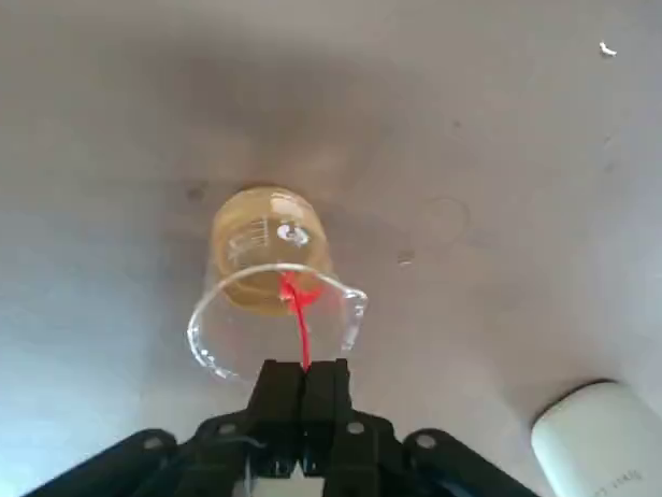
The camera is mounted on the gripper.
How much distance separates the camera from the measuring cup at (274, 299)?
Somewhere near 253 millimetres.

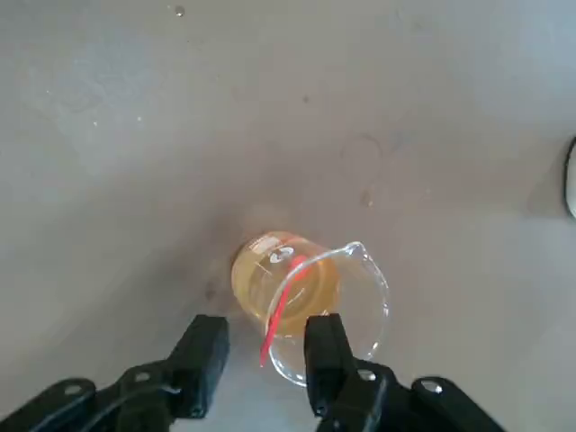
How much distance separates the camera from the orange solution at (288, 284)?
Somewhere near 176 millimetres.

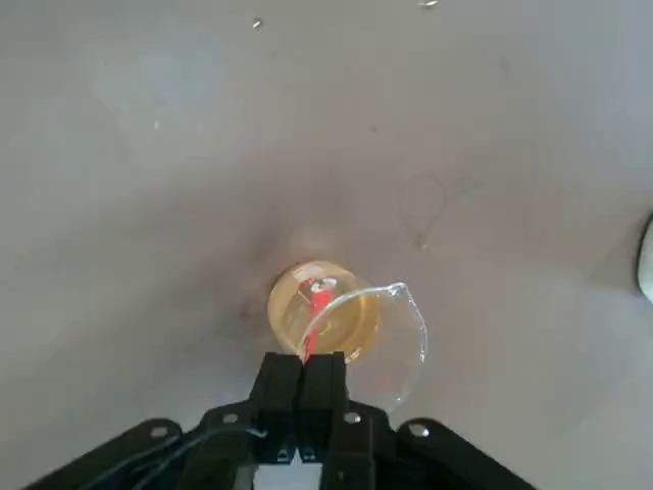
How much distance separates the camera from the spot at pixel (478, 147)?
Somewhere near 317 millimetres.

